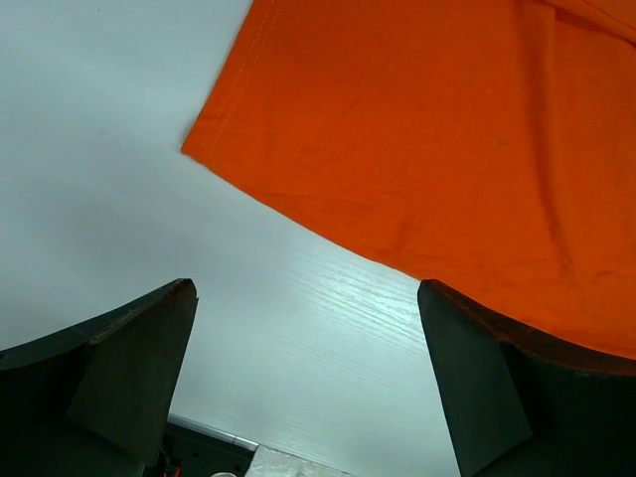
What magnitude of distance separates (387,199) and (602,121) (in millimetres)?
156

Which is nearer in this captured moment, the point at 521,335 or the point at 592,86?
the point at 521,335

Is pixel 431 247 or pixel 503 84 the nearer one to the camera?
pixel 503 84

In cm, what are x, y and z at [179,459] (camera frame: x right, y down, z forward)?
(-13.0, 19.7, 35.3)

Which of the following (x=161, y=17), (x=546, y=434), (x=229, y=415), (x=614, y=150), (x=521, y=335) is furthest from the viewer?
(x=229, y=415)

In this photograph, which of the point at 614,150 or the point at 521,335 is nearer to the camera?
the point at 521,335

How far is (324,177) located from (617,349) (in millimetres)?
292

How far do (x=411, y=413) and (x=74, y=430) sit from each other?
1.058 ft

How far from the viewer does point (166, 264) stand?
0.953ft

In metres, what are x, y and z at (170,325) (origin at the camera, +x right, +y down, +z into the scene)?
(-0.048, 0.026, 0.124)

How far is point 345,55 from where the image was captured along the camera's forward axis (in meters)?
0.25

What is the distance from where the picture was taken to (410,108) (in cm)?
26.0

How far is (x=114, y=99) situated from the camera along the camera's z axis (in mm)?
252

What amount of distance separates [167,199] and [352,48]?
0.16 m

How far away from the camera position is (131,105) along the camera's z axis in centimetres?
25.3

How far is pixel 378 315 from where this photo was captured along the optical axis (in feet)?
1.02

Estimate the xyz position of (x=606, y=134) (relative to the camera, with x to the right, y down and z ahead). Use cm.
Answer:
(20.0, -7.6, 26.9)

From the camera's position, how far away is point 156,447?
4.50 inches

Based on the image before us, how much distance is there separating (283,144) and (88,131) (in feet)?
0.43

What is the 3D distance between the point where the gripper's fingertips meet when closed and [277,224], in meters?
0.14

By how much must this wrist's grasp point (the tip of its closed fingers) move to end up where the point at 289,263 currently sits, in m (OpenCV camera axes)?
(-0.018, -0.001, 0.145)

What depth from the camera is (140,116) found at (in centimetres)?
25.6

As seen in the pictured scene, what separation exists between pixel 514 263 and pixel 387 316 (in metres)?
0.11

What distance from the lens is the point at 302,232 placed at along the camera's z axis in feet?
0.94

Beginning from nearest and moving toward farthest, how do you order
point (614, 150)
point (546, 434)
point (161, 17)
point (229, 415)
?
point (546, 434) < point (161, 17) < point (614, 150) < point (229, 415)

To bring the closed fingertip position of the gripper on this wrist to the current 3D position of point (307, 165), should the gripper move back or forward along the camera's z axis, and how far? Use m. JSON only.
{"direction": "forward", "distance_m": 0.120}

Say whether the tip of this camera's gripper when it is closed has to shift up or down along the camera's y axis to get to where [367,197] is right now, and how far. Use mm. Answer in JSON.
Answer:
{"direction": "up", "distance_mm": 50}
